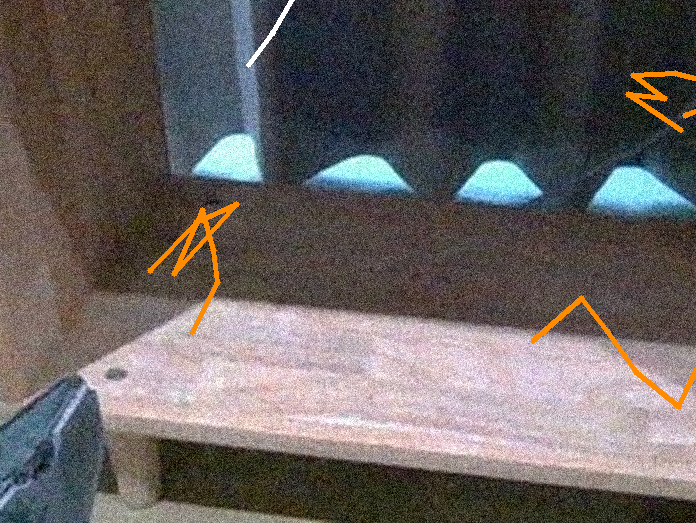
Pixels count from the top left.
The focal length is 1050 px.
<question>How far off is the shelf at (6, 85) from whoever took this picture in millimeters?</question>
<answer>638 mm</answer>
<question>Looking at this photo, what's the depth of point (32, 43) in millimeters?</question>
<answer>662 mm</answer>
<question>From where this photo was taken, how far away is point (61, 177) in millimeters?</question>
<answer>731 mm</answer>
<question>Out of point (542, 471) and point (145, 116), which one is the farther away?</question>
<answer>point (145, 116)</answer>
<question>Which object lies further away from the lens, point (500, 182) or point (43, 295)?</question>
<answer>point (500, 182)</answer>
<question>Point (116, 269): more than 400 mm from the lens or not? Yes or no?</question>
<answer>yes</answer>
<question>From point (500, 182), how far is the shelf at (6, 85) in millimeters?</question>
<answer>457 mm</answer>
